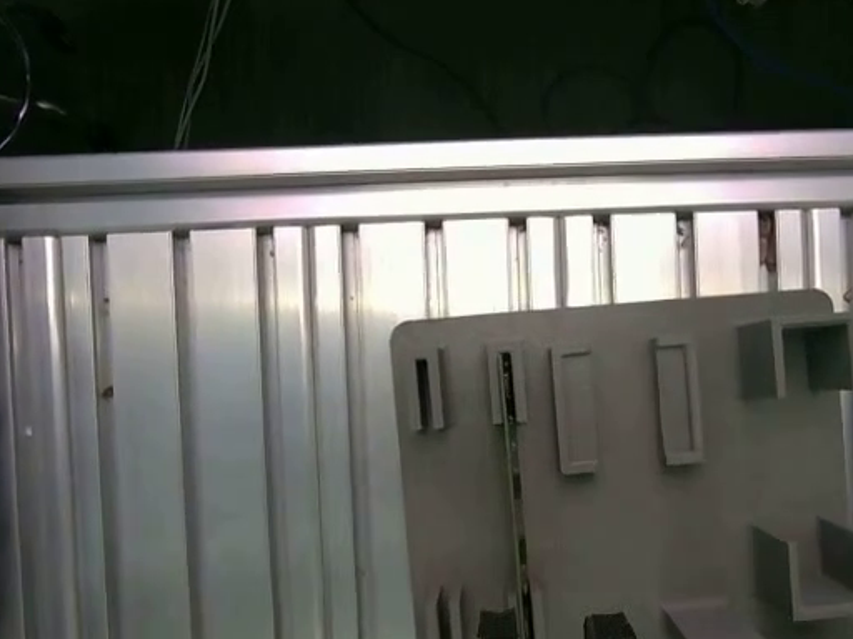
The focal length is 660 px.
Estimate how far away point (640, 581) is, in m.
0.306
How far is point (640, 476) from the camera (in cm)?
30.5
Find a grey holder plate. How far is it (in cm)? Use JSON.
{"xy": [682, 421], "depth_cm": 29.7}
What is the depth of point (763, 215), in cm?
31.7
